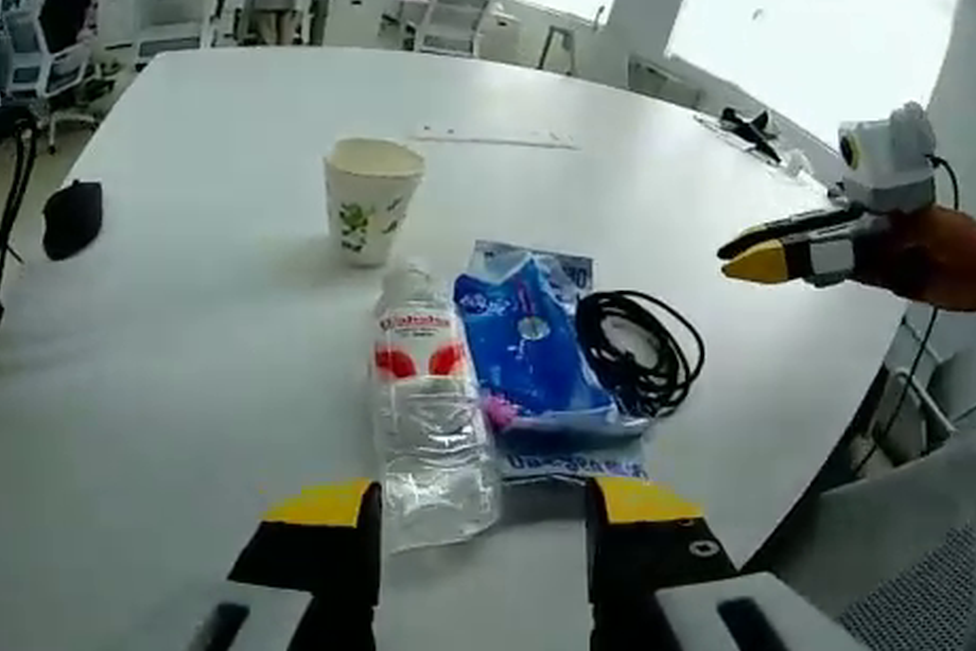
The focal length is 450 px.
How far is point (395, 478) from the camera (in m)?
0.19
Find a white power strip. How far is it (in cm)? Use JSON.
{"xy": [493, 138], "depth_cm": 62.9}
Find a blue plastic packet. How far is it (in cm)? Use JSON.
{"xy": [535, 344], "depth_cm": 28.0}
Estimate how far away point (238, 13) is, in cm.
215.2
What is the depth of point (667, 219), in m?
0.57
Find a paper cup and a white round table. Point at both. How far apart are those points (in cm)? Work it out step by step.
Paper cup: at (370, 196), depth ≈ 29.2 cm
White round table: at (196, 333), depth ≈ 24.1 cm
Gap in the image plane ≈ 14.0 cm
Depth gap = 29.2 − 24.1 = 5.1 cm
Total distance = √(gap in the image plane² + depth gap²) = √(14.0² + 5.1²) = 14.9 cm
